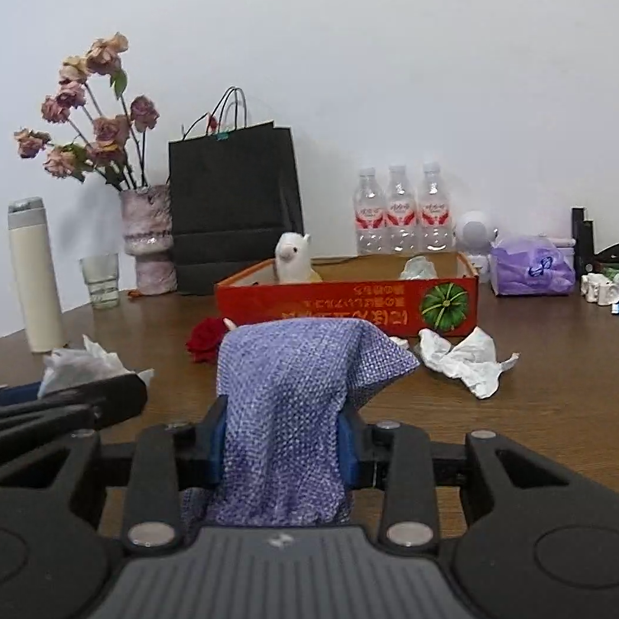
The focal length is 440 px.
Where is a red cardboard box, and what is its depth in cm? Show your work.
Pixel: (359, 287)
Edge pixels: (216, 296), (477, 293)
Size in the image = sqrt((477 - 216)^2 + (296 - 293)^2) = 261 px
True size: about 31.5 cm
Distance = focal length * true size / size in the image = 440 * 31.5 / 261 = 53.1 cm
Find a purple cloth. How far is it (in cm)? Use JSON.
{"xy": [289, 375], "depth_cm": 13.0}
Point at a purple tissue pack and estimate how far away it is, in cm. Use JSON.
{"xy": [526, 263], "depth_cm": 61.4}
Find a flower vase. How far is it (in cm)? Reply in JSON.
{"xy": [145, 207], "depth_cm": 87.7}
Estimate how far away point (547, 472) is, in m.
0.069
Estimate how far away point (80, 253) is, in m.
1.110
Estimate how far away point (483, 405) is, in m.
0.319
